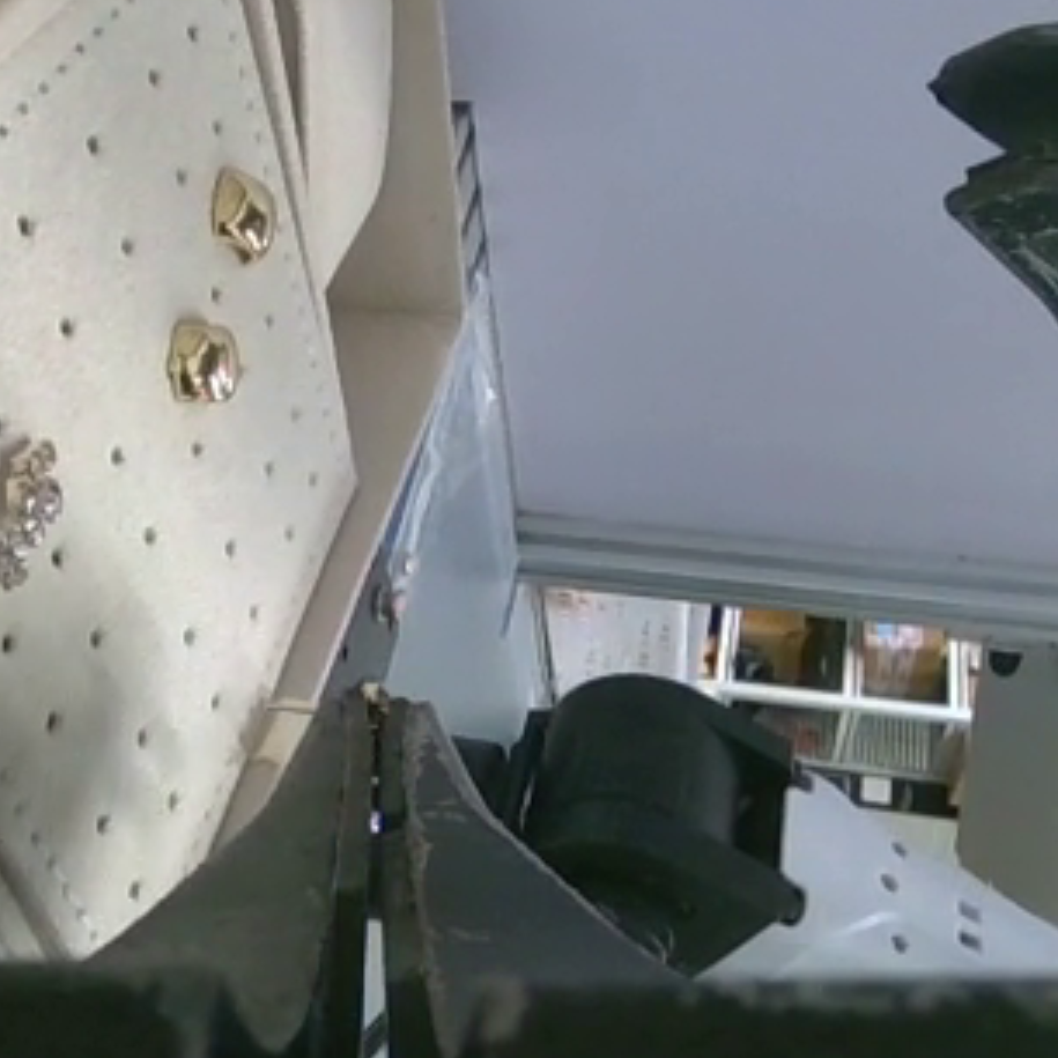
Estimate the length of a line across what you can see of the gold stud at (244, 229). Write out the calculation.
Real size ≈ 1.1 cm
Edges: (244, 175), (244, 261)
Size in pixels = 261 - 175 = 86 px
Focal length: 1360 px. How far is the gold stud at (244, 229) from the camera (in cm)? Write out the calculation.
Distance from the camera = focal length × real size / size in pixels = 1360 × 1.1 / 86 = 17.4 cm
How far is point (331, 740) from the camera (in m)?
0.127
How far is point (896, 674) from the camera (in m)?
4.239
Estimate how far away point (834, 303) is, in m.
0.635
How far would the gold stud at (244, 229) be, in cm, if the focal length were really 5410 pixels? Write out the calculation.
Distance from the camera = focal length × real size / size in pixels = 5410 × 1.1 / 86 = 69.2 cm
